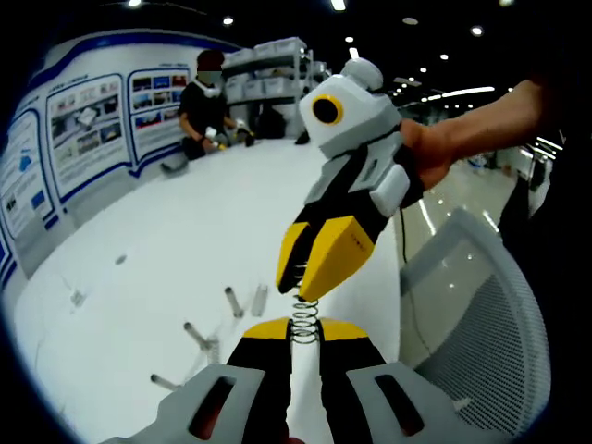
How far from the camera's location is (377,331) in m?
0.229

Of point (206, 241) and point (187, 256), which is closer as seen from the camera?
point (187, 256)

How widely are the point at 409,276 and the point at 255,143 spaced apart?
5.073ft

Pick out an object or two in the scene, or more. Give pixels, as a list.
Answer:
- short spring (304, 323)

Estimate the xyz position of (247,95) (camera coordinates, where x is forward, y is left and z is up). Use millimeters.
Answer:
(2125, 693, 1742)

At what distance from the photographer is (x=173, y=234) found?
1.396 feet

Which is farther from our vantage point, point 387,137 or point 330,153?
point 330,153

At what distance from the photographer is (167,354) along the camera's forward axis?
0.600 ft

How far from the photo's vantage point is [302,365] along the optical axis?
195 mm

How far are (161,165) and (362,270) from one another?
3.482ft

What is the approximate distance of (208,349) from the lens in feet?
0.670

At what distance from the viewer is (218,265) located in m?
0.341

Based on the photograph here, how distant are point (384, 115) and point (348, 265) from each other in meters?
0.114

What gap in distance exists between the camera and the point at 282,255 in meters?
0.123

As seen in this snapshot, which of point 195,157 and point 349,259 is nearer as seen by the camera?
point 349,259

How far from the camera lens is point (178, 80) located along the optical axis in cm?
159.4

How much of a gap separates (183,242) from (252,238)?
0.168 metres

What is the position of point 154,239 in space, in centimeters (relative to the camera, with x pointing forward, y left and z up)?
(40.6, 37.7, -3.2)
